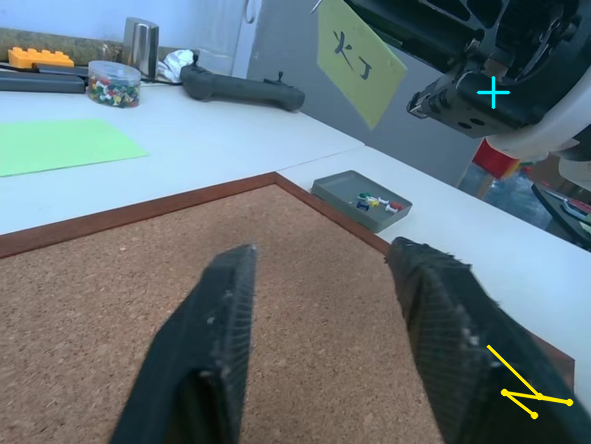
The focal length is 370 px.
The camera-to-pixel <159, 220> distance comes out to 266mm.
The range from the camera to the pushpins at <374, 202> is 415mm.
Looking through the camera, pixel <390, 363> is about 212mm away.
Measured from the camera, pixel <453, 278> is 75mm away.
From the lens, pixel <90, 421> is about 142mm away.
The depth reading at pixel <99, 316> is 183mm.
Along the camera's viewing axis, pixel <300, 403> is 175mm out.
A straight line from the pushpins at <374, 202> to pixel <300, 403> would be 278mm long.
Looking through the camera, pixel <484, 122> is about 150mm away.
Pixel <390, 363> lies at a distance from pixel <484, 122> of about 140mm.
